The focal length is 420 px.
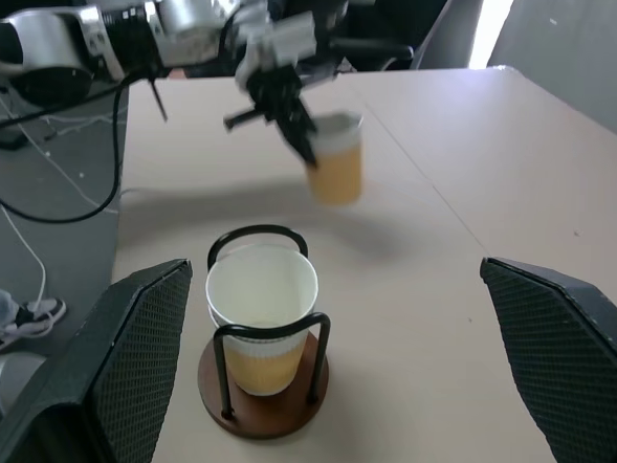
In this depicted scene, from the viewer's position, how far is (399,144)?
0.604 meters

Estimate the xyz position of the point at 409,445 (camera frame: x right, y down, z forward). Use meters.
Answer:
(0.073, 0.155, 0.301)

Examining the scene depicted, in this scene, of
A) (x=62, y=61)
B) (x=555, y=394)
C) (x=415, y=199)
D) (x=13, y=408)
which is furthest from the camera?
(x=415, y=199)

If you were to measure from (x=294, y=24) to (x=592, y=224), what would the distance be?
0.423 meters

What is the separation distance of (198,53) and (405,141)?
0.334 metres

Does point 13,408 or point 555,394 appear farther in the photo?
point 555,394

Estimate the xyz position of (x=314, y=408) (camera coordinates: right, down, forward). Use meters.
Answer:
(0.005, 0.132, 0.310)

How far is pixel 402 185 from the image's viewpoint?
530 millimetres

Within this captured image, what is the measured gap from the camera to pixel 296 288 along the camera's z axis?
28.3 cm

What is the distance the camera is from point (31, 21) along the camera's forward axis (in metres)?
0.336

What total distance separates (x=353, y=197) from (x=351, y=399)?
199mm

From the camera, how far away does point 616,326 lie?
0.224 ft

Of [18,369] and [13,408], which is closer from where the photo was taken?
[13,408]

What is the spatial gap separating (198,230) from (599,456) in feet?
1.351

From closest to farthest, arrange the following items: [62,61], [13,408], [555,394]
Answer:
[13,408], [555,394], [62,61]

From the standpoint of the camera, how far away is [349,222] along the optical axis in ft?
1.541

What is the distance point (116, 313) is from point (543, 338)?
0.079 meters

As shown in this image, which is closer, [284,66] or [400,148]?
[284,66]

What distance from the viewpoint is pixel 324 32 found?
35.9cm

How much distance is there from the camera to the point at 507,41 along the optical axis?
1.085 meters

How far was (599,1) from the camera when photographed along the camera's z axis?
0.873 m

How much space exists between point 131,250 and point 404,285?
27.7cm

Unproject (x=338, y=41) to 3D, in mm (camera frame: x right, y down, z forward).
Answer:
(27, -169, 365)
